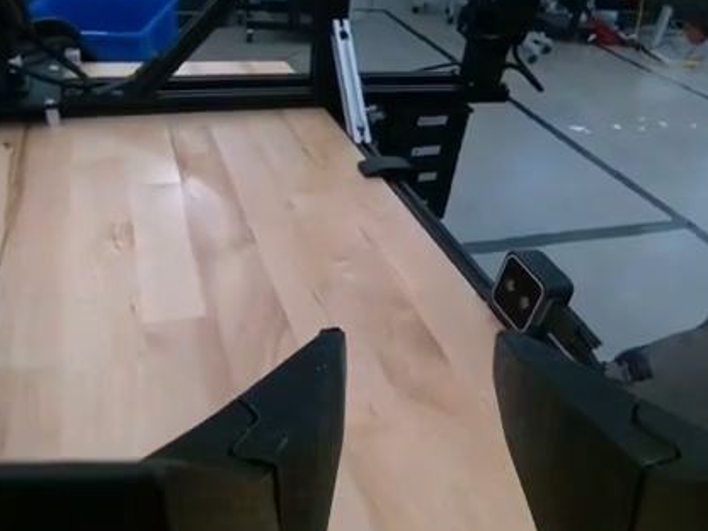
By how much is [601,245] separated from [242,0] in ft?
6.077

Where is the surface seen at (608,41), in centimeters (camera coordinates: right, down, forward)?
(224.6, -197.6, 474.6)

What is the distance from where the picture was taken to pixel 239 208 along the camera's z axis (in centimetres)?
49.4

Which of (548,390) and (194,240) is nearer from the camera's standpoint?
(548,390)

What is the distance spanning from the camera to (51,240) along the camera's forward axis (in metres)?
0.432

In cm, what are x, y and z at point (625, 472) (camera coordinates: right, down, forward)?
(3.1, 2.3, 6.1)

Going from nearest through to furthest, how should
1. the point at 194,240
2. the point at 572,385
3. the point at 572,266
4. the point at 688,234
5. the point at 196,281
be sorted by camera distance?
the point at 572,385
the point at 196,281
the point at 194,240
the point at 572,266
the point at 688,234

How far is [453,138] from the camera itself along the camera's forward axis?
2.627 ft

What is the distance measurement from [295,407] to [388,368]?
0.948 feet

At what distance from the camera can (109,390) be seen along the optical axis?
0.323 metres

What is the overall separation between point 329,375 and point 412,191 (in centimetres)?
47.6

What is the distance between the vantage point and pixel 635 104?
3.486 meters

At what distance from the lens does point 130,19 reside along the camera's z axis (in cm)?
191.9

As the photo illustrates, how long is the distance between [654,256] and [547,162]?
31.16 inches

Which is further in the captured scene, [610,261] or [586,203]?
[586,203]

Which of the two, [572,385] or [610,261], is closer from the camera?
[572,385]

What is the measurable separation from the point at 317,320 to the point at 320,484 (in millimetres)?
303

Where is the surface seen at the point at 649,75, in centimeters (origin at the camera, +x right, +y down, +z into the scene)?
(224.0, -144.0, 406.7)

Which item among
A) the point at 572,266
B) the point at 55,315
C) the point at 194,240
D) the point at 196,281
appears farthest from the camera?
the point at 572,266

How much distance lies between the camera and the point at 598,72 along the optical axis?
4.024m

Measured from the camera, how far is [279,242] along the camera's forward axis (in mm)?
458

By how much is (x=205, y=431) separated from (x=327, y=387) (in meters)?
0.023

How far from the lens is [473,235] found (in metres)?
2.073
